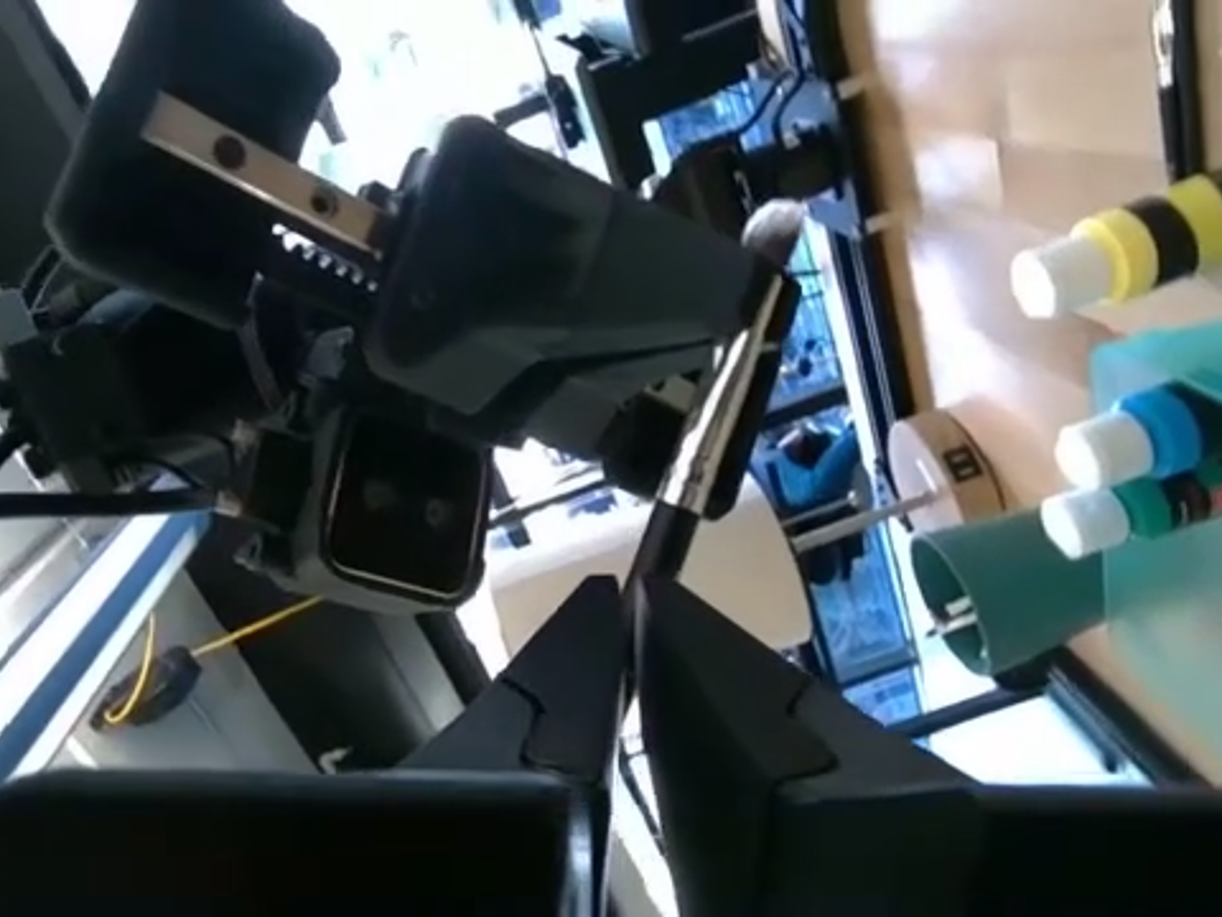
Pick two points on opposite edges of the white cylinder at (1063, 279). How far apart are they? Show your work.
Real size ~ 2.5 cm
Edges: (1052, 243), (1072, 309)
Apparent size = sqrt((1072 - 1052)**2 + (309 - 243)**2) = 69 px
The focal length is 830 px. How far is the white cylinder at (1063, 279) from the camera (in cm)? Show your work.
Distance from the camera = focal length * real size / apparent size = 830 * 2.5 / 69 = 30.1 cm
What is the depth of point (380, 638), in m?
3.704
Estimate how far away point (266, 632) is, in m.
3.681
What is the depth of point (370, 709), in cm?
384.4
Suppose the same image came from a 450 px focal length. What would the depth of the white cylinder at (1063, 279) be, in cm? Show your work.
Distance from the camera = focal length * real size / apparent size = 450 * 2.5 / 69 = 16.3 cm
